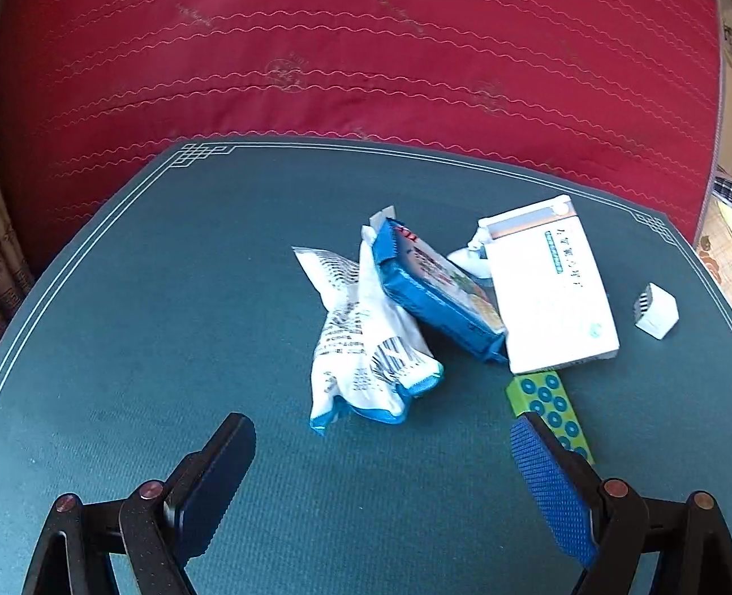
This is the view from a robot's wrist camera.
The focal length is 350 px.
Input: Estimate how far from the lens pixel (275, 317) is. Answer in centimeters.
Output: 21.0
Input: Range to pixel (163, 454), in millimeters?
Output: 140
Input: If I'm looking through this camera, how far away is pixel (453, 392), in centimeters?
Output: 18.2
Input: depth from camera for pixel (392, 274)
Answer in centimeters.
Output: 14.7
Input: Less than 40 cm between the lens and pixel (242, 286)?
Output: Yep.
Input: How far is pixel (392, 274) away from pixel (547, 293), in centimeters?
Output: 9.6
